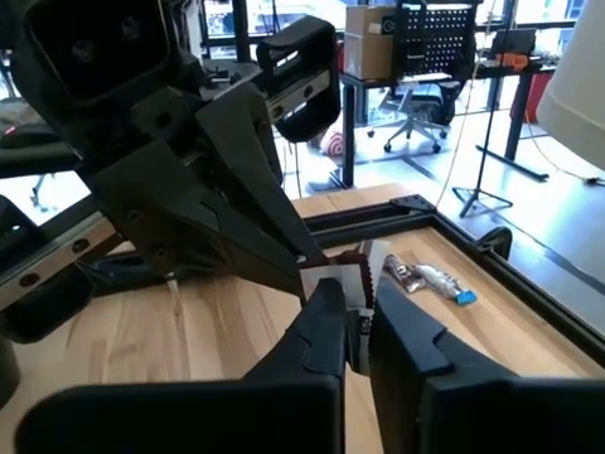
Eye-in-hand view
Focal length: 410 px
[request] How much extra distance from the camera does point (x=187, y=154) have compared with point (x=96, y=194)? In millimetres, please. A rough figure will do. Say it as you would aloud.
[reply] Twenty-seven millimetres.
[request] How much extra distance from the camera does point (x=524, y=32) have compared with the silvery blue-white candy @ (x=430, y=278)? In millimetres, please. A rough figure will do. Say it as you would aloud.
[reply] Two thousand fifty-one millimetres.
[request] How much extra distance from the camera does point (x=461, y=283) have compared with point (x=88, y=218)? In millimetres, please. A rough figure will do. Say it as you would aloud.
[reply] Three hundred eighty-one millimetres.
[request] How much extra distance from the camera does point (x=424, y=169) have compared with point (x=40, y=128)? In millimetres, please. A rough figure will do. Say it as you would aloud.
[reply] Two thousand two hundred thirty-two millimetres.
